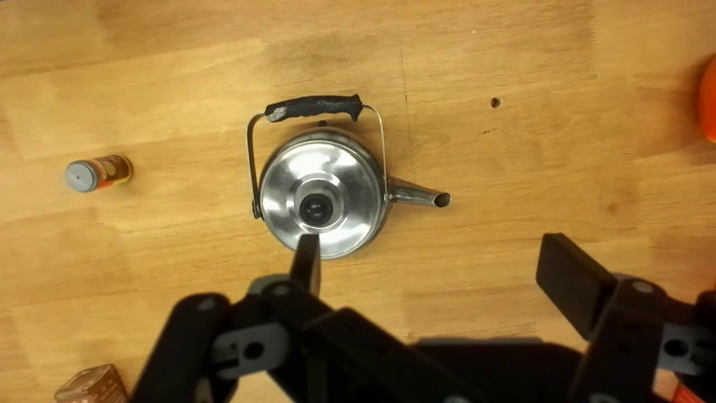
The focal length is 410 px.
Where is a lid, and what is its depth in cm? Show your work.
Position in the image: (80, 175)
Endpoints: (65, 176), (97, 176)
Size in the image = 97 - 65 = 32 px
True size ≈ 2.7 cm
Depth = focal length * true size / size in the image = 410 * 2.7 / 32 = 34.6 cm
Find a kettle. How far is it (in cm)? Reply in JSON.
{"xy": [326, 192], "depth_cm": 30.1}
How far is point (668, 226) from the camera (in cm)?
38.8
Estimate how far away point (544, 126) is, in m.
0.374
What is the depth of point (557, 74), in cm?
36.3
